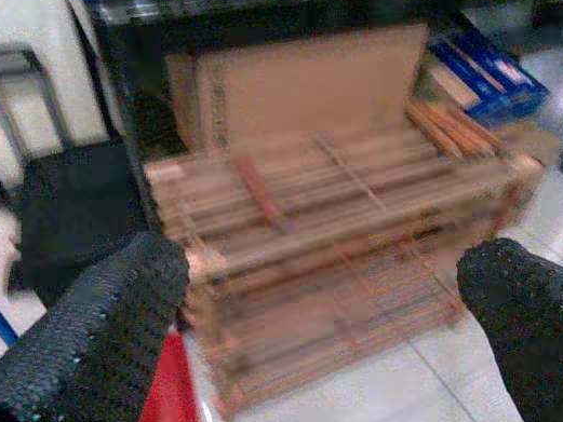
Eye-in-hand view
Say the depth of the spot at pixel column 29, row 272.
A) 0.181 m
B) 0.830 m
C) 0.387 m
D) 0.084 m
B) 0.830 m
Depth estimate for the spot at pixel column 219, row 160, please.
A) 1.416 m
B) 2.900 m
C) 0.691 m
C) 0.691 m
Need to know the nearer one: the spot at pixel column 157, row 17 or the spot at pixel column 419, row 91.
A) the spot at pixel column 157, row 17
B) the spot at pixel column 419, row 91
A) the spot at pixel column 157, row 17
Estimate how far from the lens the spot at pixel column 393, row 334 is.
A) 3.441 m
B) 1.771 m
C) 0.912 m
C) 0.912 m
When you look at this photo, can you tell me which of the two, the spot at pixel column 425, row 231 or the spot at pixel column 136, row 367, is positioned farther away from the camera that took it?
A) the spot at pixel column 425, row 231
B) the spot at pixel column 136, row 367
A) the spot at pixel column 425, row 231
